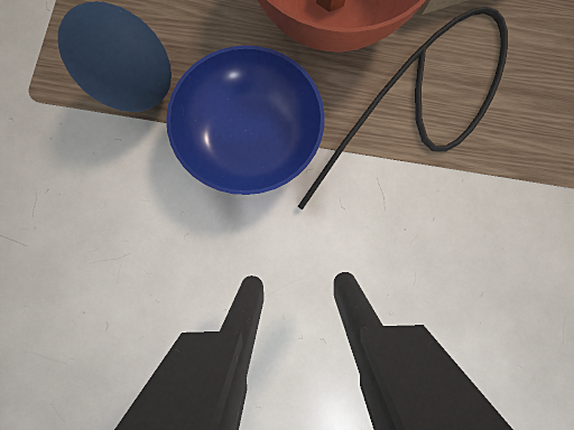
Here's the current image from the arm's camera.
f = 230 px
Which of the ball seen at (114, 56) or the bowl seen at (244, 120) is the shorter distance from the camera?
A: the bowl
B: the ball
B
please estimate depth for point (304, 389)
A: 17.9 centimeters
B: 12.3 centimeters
A
Is point (469, 320) nearer than 30 centimeters to the camera or not?
A: Yes
B: No
A
Quick one: depth of point (531, 207)?
A: 9.9 centimeters
B: 4.9 centimeters
C: 19.8 centimeters
D: 39.8 centimeters
C
I want to know how far point (125, 76) is from the camera.
A: 15.1 centimeters
B: 10.5 centimeters
C: 7.3 centimeters
A
What's the distance from my viewpoint to point (35, 109)?
A: 14.1 centimeters
B: 20.0 centimeters
C: 10.0 centimeters
D: 28.4 centimeters
B
Is point (376, 44) further back in the scene than point (75, 77)?
A: No
B: Yes
B
